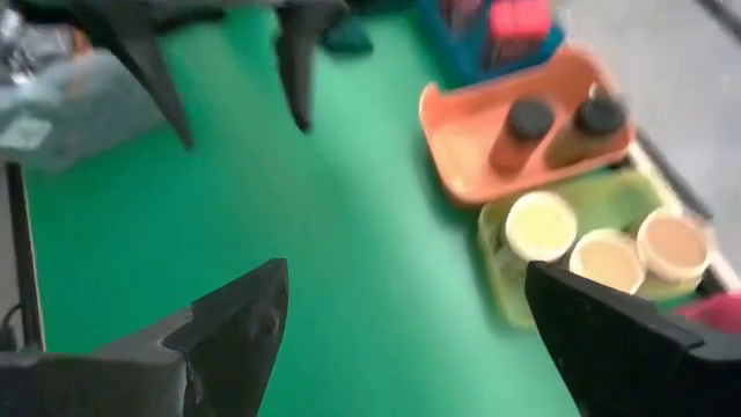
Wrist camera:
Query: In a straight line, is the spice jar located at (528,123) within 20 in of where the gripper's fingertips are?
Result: yes
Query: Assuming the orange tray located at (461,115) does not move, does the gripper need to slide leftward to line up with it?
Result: no
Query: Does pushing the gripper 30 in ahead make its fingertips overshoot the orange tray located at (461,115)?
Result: yes
